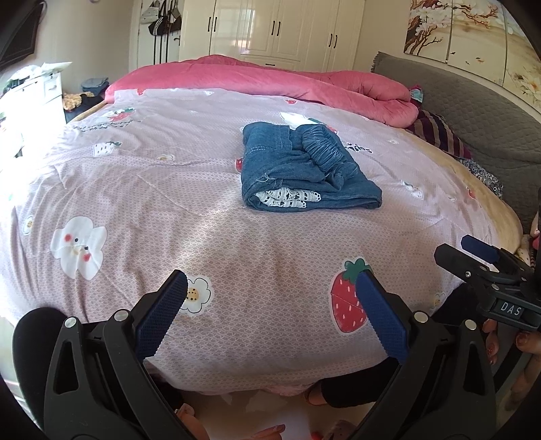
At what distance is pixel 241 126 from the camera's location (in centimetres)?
43.3

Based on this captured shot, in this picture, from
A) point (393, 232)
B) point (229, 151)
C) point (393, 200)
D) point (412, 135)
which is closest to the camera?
point (393, 232)

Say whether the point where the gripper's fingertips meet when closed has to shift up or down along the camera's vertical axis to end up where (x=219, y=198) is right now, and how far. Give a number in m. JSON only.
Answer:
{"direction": "up", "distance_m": 0.056}

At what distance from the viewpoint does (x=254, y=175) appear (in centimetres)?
20.9

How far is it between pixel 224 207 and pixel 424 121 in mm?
1264

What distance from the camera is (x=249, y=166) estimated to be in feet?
0.728

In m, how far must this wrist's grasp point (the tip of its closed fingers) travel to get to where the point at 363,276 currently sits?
0.059

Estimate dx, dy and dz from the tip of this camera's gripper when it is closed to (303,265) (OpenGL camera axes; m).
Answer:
(0.031, -0.011, -0.058)

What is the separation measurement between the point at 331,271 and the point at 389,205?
16.0 cm

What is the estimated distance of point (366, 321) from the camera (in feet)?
0.558

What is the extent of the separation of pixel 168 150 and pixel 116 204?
0.154m

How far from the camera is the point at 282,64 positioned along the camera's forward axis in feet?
7.208

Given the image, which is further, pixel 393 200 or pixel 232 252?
pixel 393 200

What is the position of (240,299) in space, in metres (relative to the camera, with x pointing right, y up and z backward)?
(-0.024, -0.069, -0.163)

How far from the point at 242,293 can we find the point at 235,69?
0.841 meters

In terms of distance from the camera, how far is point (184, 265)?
17.2 cm

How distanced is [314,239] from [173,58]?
3475mm

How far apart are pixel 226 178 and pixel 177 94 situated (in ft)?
1.830

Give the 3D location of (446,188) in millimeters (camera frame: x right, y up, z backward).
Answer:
(433, 67, -373)

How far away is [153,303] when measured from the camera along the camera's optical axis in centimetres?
7.3

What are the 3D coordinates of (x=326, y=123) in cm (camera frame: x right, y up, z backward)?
(15.9, 26.3, -53.4)

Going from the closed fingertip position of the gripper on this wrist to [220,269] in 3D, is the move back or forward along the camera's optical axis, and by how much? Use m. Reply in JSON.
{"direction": "forward", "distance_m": 0.044}

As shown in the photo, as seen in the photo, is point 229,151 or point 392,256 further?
point 229,151

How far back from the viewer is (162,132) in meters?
0.369

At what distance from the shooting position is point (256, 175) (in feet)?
0.684

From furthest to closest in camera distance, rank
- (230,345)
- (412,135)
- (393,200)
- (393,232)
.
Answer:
1. (412,135)
2. (393,200)
3. (393,232)
4. (230,345)

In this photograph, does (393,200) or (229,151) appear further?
(229,151)
